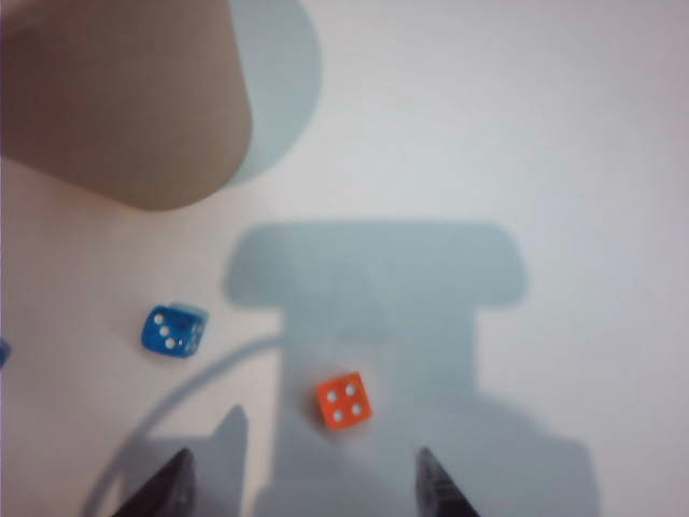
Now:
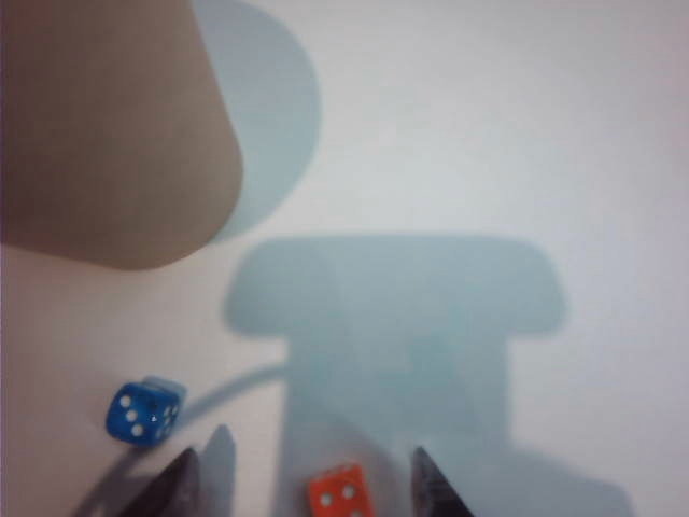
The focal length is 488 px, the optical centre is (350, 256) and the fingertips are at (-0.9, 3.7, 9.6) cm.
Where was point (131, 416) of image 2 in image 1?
[164, 331]
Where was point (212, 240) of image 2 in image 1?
[224, 186]
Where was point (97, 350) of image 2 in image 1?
[128, 278]
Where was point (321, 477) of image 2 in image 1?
[327, 379]
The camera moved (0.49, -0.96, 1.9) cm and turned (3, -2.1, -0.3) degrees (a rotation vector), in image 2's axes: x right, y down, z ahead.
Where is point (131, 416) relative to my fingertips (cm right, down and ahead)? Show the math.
In image 1: (164, 331)
Lens distortion: small
With the camera's turn undone = (164, 331) rotated by (-3, 2.1, 0.3) degrees = (182, 355)
Shift in y = 355 - 416 = -61 px
Pixels from centre = 355 - 256 = 99 px
Depth = (focal length × move down - pixels from centre × move ahead) / shift = (488 × (-0.96) - 99 × 1.9) / (-61) = (-468.48 - 188.1) / (-61) = -656.58 / (-61) = 10.8 cm
Right of the camera = (x - centre x) × depth / focal length = (131 - 350) × 10.8 / 488 = -4.8 cm
Down from the camera = (y - centre y) × depth / focal length = (416 - 256) × 10.8 / 488 = 3.5 cm
Offset = (right, down, depth) - fingertips = (-4.8, 3.5, 10.8) - (-0.9, 3.7, 9.6) = (-3.9, -0.2, 1.2) cm
If I closed now, would that point be between the fingertips? maybe
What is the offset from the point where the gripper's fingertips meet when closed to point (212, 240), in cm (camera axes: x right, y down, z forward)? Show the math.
In image 1: (224, 186)
Lens distortion: small
With the camera's turn undone = (224, 186) rotated by (-3, 2.1, 0.3) degrees = (244, 212)
Shift in x = 244 - 212 = 32 px
Pixels from centre = 244 - 350 = -106 px
Depth = (focal length × move right - pixels from centre × move ahead) / shift = (488 × 0.49 - (-106) × 1.9) / 32 = (239.12 - (-201.4)) / 32 = 440.52 / 32 = 13.8 cm
Right of the camera = (x - centre x) × depth / focal length = (212 - 350) × 13.8 / 488 = -3.9 cm
Down from the camera = (y - centre y) × depth / focal length = (240 - 256) × 13.8 / 488 = -0.5 cm
Offset = (right, down, depth) - fingertips = (-3.9, -0.5, 13.8) - (-0.9, 3.7, 9.6) = (-3.0, -4.2, 4.2) cm
If I closed now, would that point be between the fingertips? no
